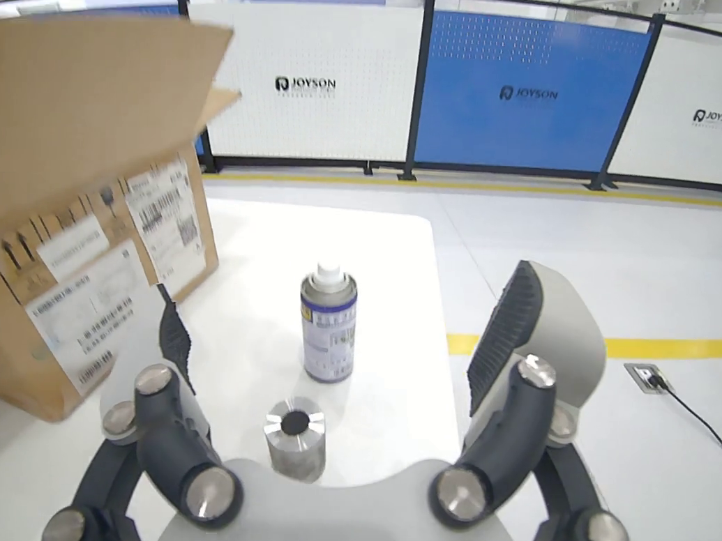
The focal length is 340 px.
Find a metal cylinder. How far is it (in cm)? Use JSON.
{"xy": [296, 440], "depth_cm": 20.1}
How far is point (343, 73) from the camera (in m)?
2.15
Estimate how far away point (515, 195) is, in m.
2.22
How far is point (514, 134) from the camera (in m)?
2.33
